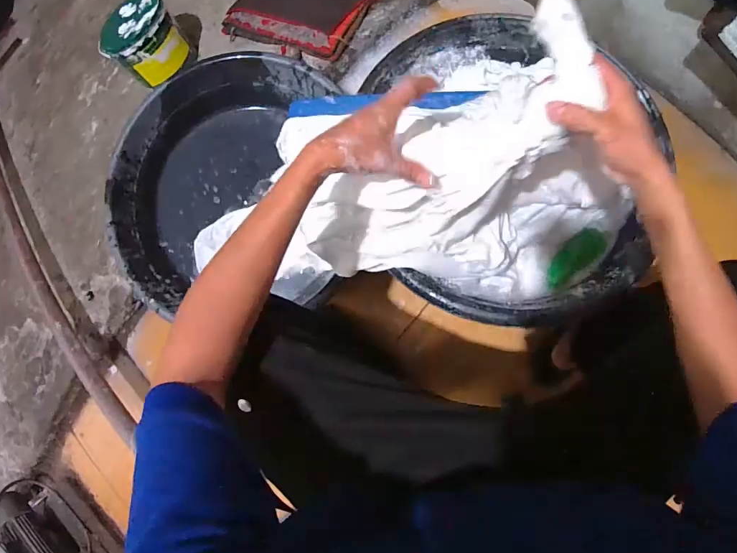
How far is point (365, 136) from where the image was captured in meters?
0.383

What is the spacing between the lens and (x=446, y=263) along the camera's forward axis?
60.8 centimetres

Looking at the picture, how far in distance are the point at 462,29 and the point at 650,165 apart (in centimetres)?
49.3

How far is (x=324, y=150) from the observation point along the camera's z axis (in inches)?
14.61

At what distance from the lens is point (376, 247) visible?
584 millimetres

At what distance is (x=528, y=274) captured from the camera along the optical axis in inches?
26.18

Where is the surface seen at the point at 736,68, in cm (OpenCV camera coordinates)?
(64.8, -35.7, 51.1)

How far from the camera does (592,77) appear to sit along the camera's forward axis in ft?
1.032

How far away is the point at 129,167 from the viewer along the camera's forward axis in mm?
732

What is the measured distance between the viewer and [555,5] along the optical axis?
1.050ft

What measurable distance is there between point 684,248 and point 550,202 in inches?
12.16

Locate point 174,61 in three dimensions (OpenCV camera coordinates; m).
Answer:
(-0.452, -0.456, 0.833)

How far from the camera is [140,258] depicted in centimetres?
73.9

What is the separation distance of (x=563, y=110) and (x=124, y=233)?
751 mm

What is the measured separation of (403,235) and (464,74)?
1.124ft

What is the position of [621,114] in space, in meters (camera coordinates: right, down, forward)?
(0.209, -0.132, 0.305)
